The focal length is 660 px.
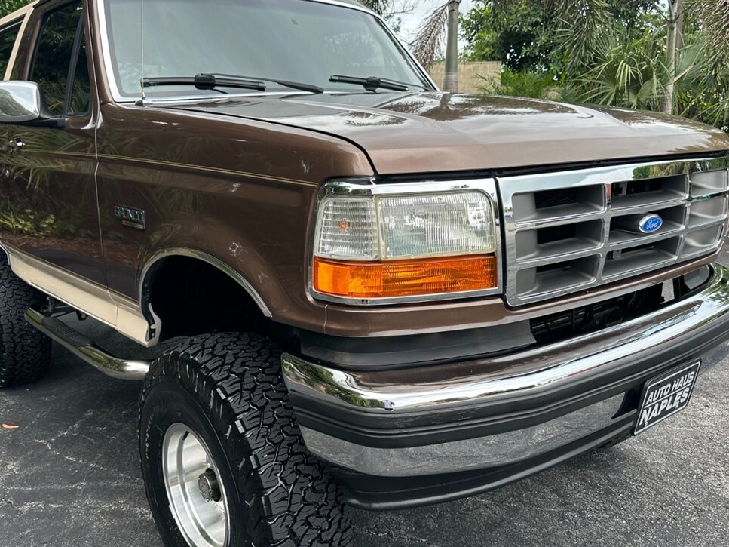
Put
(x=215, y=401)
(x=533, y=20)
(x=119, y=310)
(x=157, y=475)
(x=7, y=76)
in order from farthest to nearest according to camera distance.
(x=533, y=20) > (x=7, y=76) > (x=119, y=310) > (x=157, y=475) > (x=215, y=401)

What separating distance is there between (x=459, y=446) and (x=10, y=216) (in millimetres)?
2720

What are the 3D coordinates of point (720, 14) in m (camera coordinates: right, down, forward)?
(4.54, -3.31, 8.70)

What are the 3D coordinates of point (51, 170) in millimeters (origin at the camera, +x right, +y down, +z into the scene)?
(-1323, -437, 2726)

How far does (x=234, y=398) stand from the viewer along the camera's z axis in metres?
1.78

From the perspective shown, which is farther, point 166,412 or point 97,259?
point 97,259

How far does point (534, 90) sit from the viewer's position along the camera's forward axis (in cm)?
1079

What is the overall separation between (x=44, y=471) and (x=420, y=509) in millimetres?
1688

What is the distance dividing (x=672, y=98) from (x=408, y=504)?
910 cm

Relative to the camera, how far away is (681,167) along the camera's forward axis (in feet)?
6.98

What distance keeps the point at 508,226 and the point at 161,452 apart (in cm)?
132

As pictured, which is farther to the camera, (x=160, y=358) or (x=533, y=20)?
(x=533, y=20)

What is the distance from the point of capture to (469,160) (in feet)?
5.35

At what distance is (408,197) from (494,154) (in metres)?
0.27

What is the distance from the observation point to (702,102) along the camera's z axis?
956 cm

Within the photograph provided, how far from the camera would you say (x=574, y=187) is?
1.83 m

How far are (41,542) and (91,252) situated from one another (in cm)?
111

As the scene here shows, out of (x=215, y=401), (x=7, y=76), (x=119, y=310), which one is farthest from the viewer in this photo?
(x=7, y=76)

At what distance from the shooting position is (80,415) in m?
3.46

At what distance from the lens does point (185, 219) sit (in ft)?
6.47

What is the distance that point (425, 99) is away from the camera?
2499 millimetres

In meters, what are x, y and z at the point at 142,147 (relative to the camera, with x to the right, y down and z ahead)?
(-0.74, -0.42, 2.15)

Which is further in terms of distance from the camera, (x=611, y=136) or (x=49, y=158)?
(x=49, y=158)
